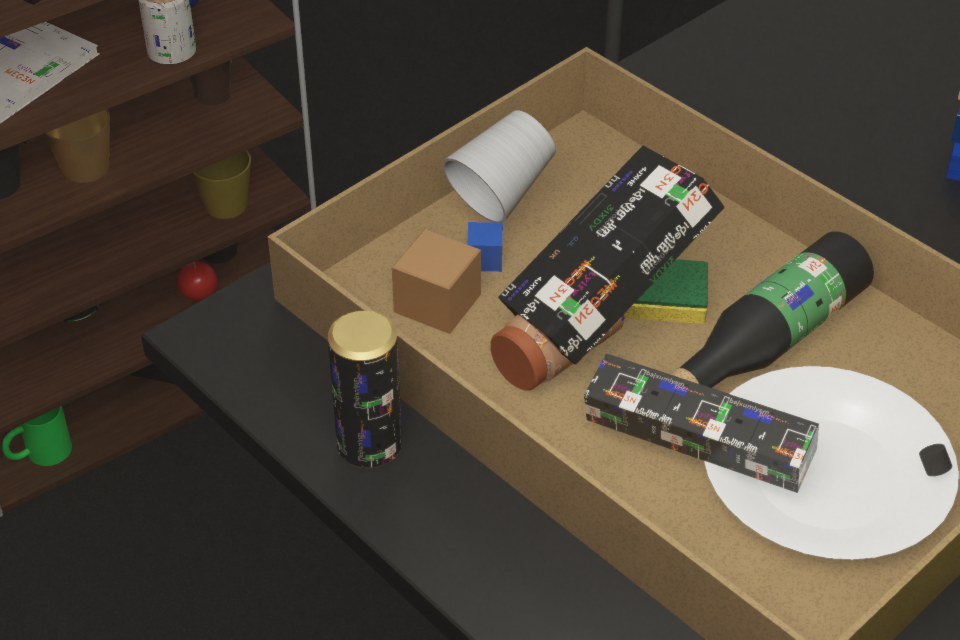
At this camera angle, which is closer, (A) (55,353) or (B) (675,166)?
(B) (675,166)

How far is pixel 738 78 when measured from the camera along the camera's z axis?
5.700 ft

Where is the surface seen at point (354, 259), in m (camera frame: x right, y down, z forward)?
(-0.115, -0.055, 1.536)

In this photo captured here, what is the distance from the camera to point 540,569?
50.87 inches

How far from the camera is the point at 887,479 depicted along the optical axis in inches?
53.05

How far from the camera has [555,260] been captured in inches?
55.57

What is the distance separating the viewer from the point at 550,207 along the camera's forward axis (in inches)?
62.52

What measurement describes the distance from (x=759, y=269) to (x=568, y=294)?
238 millimetres

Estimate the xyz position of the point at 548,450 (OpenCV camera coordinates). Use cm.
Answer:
(5.2, 9.9, 127.9)

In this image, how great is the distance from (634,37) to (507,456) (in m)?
2.089

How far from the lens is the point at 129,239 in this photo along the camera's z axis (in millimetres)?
2394

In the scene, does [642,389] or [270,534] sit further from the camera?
[270,534]

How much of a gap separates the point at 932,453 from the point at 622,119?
0.499m

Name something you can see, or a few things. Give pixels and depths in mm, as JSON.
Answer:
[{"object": "cube", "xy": [436, 281], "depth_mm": 1433}, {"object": "cap", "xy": [935, 460], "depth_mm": 1318}]

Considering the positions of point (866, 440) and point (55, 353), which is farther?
point (55, 353)

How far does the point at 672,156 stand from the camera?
1.628 metres

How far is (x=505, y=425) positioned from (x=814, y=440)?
0.787 ft

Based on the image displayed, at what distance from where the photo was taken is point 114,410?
257.6 cm
